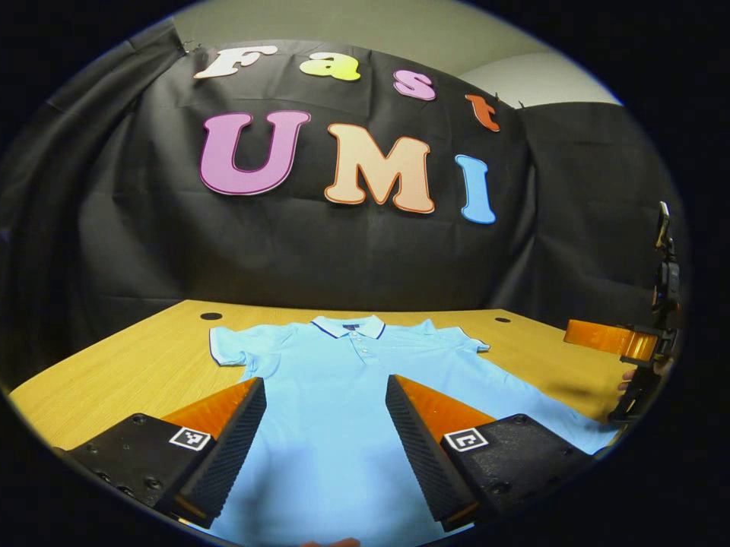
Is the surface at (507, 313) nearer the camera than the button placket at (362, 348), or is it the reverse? The button placket at (362, 348).
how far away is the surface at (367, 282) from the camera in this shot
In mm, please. 690 millimeters.
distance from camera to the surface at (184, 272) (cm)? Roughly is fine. 54 centimeters.
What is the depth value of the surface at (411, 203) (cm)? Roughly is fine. 69 centimeters.
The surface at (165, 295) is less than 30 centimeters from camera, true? No.
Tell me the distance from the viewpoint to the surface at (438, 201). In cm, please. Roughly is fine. 72 centimeters.
